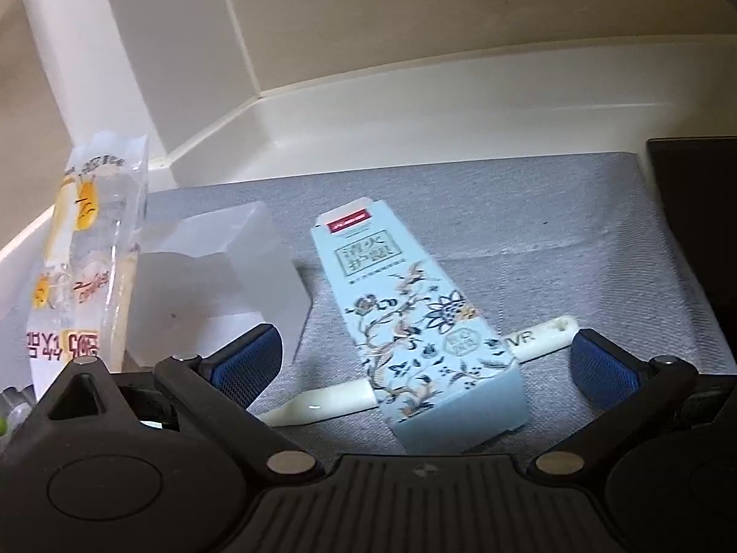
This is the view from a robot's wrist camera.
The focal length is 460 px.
Q: Do you know how wide the pale blue floral carton is in centimeters?
A: Just about 3.6 cm.
Q: Please tell me whether the pale blue floral carton or the white toothbrush is farther from the camera.
A: The white toothbrush is the farther one.
